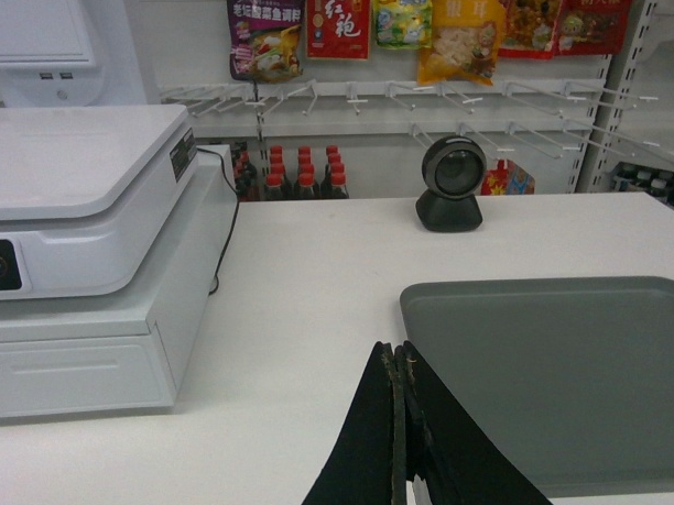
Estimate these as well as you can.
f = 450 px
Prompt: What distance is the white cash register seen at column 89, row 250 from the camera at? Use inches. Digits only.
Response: 12

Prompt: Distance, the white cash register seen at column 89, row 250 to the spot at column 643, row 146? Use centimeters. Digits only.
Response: 122

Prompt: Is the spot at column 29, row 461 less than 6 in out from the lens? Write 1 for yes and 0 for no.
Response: 0

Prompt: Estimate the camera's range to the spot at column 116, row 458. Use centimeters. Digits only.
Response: 35

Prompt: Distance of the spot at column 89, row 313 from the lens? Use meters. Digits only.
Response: 0.33

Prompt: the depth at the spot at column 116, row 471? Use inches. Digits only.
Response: 13

